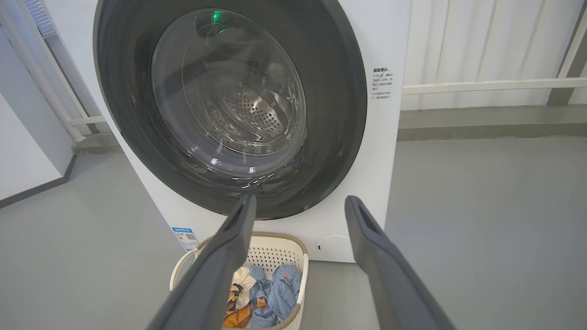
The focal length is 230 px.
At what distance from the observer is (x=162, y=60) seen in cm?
38.9

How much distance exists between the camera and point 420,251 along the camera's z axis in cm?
60.5

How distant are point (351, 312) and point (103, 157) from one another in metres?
1.650

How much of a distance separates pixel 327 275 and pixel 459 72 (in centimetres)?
112.0

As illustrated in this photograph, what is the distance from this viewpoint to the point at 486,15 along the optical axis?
0.922 metres

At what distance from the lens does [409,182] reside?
85.9 centimetres

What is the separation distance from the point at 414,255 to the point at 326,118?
0.481m

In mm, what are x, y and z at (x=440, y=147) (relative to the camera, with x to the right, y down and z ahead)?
(683, -69, 1041)

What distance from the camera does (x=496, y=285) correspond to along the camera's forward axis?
1.632ft

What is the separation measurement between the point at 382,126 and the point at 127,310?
74.2cm

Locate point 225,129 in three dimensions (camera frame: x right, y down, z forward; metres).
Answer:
(-0.141, -0.070, 0.483)

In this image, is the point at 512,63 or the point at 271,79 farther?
the point at 512,63

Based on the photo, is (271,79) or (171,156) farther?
(171,156)

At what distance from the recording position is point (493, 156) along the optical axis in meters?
0.932

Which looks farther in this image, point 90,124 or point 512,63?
point 90,124

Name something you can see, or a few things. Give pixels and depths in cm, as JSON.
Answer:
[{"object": "rail", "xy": [495, 84], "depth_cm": 103.5}]

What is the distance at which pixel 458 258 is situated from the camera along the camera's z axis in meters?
0.570

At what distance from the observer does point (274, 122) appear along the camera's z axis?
0.448m
